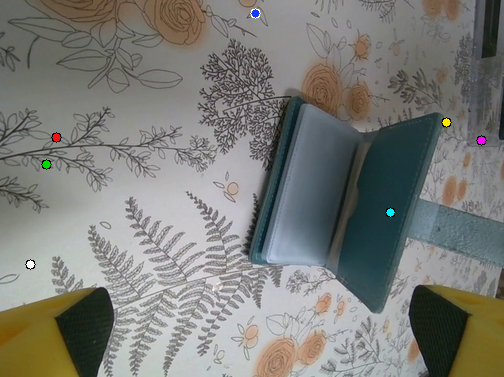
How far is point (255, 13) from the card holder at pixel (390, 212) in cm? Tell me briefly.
That's roughly 12.9cm.
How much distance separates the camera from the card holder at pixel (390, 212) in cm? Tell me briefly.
The depth is 16.6cm.
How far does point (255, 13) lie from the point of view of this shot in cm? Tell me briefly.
16.3cm or so.
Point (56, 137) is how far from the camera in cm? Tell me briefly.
Somewhere near 11.8cm.
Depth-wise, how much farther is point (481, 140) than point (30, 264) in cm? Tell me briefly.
Roughly 25.4cm.
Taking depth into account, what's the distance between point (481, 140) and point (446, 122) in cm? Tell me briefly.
It comes to 8.3cm.
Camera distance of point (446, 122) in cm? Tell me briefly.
Approximately 33.2cm.
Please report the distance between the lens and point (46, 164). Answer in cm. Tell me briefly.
11.8cm, roughly.
